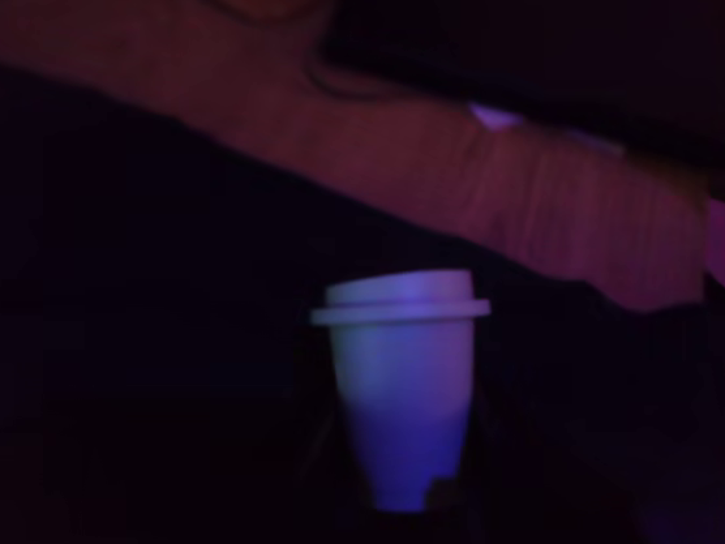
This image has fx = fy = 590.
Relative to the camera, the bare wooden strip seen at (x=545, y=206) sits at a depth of 0.25 m.
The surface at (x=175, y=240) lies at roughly 0.21 m from the camera.
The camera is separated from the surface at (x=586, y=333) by 0.20 m.
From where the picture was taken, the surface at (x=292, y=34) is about 0.30 m away.
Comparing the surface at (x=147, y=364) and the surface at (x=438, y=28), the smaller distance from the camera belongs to the surface at (x=147, y=364).
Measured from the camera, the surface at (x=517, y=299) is 0.21 m away.
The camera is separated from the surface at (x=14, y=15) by 0.27 m.
